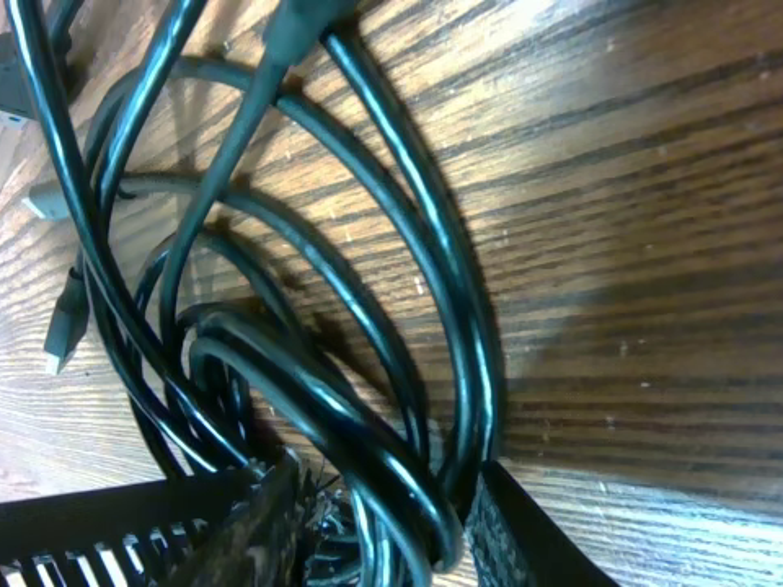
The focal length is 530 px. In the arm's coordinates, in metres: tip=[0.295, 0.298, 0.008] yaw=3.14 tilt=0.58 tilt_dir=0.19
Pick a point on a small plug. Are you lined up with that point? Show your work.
Small plug: pixel (70, 315)
Where the gripper would land: (414, 467)
Offset right in the image ≈ -0.140 m
Offset up in the image ≈ -0.019 m, after correcting for the viewing angle (in raw pixels, the point is above the landing spot)
Image right, in the arm's axes = (cos(yaw), sin(yaw)) = (cos(3.14), sin(3.14)) = (-1.000, 0.002)
Image up, in the arm's axes = (-sin(yaw), cos(yaw)) = (-0.002, -1.000)
Move = offset right × image right + offset up × image up = -0.140 × (-1.000, 0.002) + (-0.019) × (-0.002, -1.000) = (0.140, 0.019) m
Goal = tip + move = (0.295, 0.298) + (0.140, 0.019) = (0.435, 0.317) m
Distance to move = √(0.140² + 0.019²) = 0.141 m
Lined up (within 0.02 m)? 0.141 ≥ 0.02, so no
